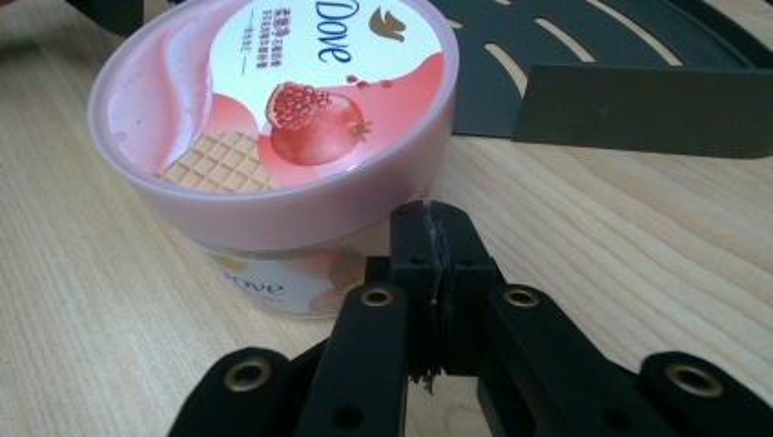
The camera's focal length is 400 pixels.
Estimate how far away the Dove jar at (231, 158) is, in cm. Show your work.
Physical size ≈ 7.8 cm
Edge pixels: (104, 158), (442, 158)
Size in pixels = 442 - 104 = 338 px
Depth = focal length · physical size / size in pixels = 400 · 7.8 / 338 = 9.2 cm
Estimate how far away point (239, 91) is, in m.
0.10
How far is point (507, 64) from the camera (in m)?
0.21
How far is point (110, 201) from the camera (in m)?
0.17
